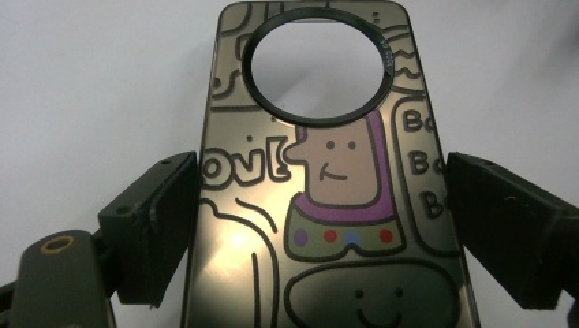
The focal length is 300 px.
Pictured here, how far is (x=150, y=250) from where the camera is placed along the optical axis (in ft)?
0.215

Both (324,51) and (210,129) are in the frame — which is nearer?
(210,129)

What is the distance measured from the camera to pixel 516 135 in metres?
0.154

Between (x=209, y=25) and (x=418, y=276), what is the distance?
0.159 meters

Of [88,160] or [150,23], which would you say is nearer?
[88,160]

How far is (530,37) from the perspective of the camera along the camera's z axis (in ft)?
0.617

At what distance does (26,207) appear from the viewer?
11.4 centimetres

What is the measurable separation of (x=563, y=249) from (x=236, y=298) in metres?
0.071

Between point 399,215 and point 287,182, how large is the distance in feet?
0.101

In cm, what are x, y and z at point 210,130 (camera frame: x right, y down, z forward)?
(-2.4, -1.0, 8.9)

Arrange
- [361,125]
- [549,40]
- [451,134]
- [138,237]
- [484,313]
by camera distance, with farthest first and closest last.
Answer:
[549,40] > [451,134] > [484,313] > [361,125] > [138,237]

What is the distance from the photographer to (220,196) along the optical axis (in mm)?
81

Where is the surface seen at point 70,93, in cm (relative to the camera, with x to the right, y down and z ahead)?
(-10.2, -3.3, 13.7)

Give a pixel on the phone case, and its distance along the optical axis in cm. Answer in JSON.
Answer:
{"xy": [321, 226], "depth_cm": 7.7}

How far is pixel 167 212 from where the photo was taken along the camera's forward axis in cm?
7.2

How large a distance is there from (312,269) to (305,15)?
0.091 meters

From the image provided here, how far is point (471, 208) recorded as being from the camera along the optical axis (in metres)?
0.081

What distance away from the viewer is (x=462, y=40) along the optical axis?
0.593ft
